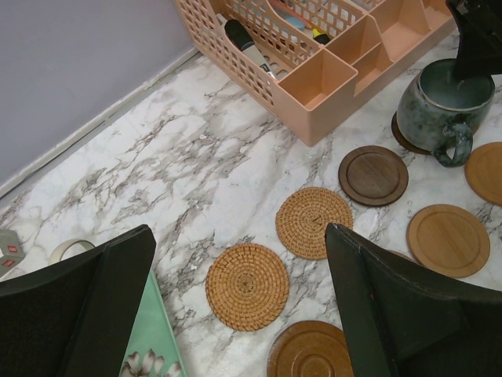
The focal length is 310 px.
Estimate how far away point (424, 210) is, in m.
0.38
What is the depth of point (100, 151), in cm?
52.0
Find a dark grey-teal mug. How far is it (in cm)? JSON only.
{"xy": [441, 110], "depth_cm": 33.5}
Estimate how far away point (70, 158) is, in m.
0.53
